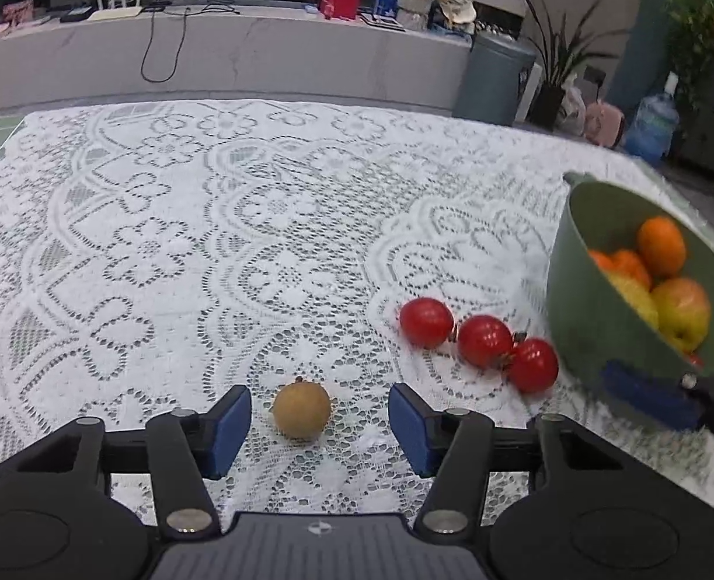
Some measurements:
[request] Camera distance of the bench at x=83, y=228 (cm)?
[reply] 26.4 centimetres
[request] Camera distance of the small brown fruit at x=302, y=410 (cm)?
[reply] 18.5 centimetres
[request] Camera distance of point x=340, y=116 (cm)?
[reply] 46.7 centimetres
[request] Camera distance of point x=79, y=456 (cm)?
[reply] 7.1 centimetres
[request] Camera distance of point x=480, y=91 (cm)?
[reply] 153.8 centimetres
[request] Camera distance of point x=39, y=401 (cm)?
[reply] 17.2 centimetres
[request] Which object, point x=376, y=257 or point x=313, y=81, has more distance to the camera?
[reply] Point x=313, y=81
[request] Tell me the distance from the viewpoint to point x=129, y=405. Measure in cm.
[reply] 18.5 centimetres
